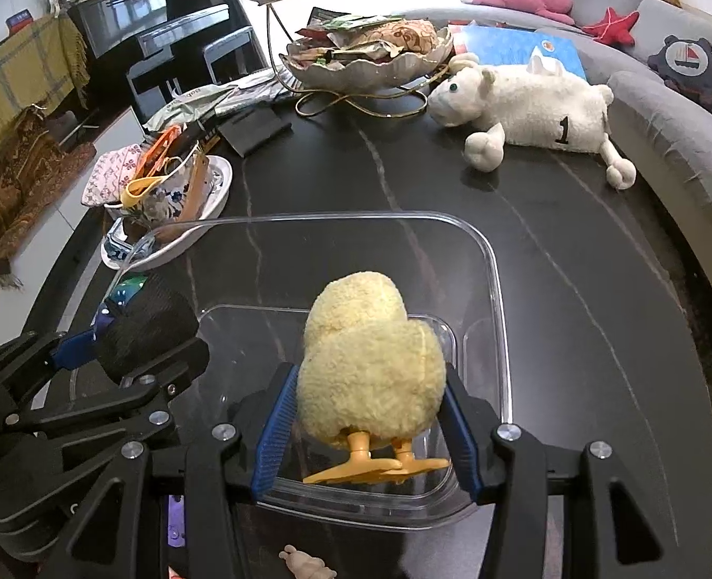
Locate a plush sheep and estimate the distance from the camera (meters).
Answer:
[531,109], 0.310 meters

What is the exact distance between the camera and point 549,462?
0.206 ft

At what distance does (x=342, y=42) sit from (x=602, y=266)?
1.523 ft

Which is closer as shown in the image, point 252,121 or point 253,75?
point 252,121

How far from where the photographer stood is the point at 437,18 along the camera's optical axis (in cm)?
125.2

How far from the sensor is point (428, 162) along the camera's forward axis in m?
0.356

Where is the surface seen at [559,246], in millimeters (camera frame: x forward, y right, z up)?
(258, 190, 39)

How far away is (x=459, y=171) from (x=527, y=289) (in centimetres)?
16.9

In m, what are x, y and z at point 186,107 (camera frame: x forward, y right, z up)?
(0.379, -0.256, 0.270)

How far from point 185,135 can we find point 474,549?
19.08 inches

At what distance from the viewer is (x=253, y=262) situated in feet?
0.882

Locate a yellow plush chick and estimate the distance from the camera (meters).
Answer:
(368,356), 0.097 meters

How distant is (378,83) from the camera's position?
0.381 meters

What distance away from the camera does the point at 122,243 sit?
0.276m

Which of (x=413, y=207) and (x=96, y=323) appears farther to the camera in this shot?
(x=413, y=207)

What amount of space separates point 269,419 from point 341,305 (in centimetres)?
5.6

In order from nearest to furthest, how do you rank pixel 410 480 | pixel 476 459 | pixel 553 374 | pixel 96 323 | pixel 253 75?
1. pixel 476 459
2. pixel 96 323
3. pixel 410 480
4. pixel 553 374
5. pixel 253 75

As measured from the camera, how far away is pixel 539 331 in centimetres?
21.6

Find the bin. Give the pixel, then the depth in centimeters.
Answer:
[496, 308], 12.9 centimeters

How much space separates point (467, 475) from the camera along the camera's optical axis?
6.7cm
